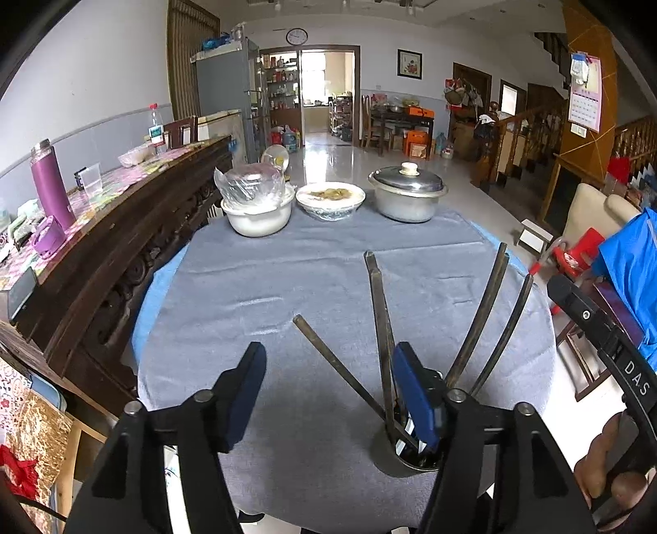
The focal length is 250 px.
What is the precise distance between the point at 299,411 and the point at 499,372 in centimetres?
30.2

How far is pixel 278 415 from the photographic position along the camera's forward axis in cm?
27.9

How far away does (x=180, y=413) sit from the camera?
0.06 metres

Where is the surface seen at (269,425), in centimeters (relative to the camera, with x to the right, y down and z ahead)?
(-7.1, 17.6, 26.8)

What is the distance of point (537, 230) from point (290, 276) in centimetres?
211.5

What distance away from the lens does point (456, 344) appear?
35.2 centimetres

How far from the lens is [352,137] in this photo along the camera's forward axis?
13.930ft

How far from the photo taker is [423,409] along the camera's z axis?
0.07 m

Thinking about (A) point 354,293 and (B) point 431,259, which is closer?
(A) point 354,293

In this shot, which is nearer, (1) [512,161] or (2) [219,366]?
(2) [219,366]

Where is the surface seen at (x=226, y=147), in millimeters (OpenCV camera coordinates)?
(-407, -540, 849)

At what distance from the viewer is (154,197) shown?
44.9cm

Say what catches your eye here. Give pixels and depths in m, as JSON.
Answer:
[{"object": "lidded metal pot", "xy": [407, 197], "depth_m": 0.582}, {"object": "white bowl", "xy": [261, 218], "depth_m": 0.547}]

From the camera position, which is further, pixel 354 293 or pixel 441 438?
pixel 354 293

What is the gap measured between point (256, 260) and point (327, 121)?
5.03 m

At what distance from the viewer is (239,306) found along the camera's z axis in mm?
419

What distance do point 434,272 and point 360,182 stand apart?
2415mm

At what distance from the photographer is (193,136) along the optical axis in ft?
3.55
